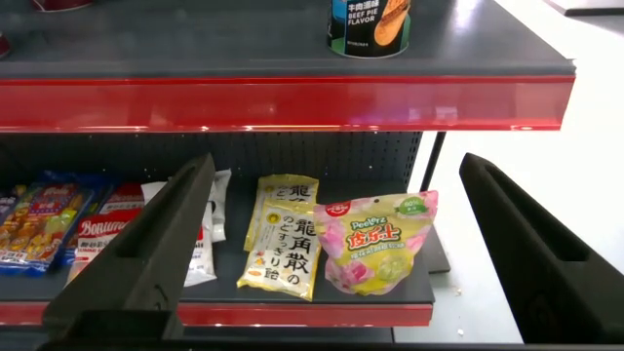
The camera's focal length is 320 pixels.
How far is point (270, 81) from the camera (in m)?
0.233
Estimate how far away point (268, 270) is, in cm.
56.7
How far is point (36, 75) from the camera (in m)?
0.240
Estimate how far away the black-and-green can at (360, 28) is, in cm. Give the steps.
Real size ≈ 6.0 cm
Opposite edges: (328, 28), (409, 28)
Apparent size = 409 − 328 = 81 px
Depth = focal length × real size / apparent size = 320 × 6.0 / 81 = 23.7 cm
